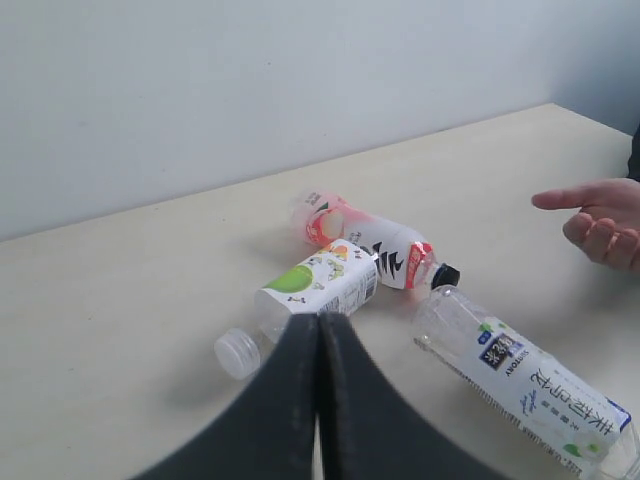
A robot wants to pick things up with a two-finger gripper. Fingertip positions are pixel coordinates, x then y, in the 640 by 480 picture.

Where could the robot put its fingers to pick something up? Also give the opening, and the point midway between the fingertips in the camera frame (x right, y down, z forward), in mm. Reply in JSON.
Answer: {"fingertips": [[196, 368], [279, 358]], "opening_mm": 71, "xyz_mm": [-69, 127, 429]}

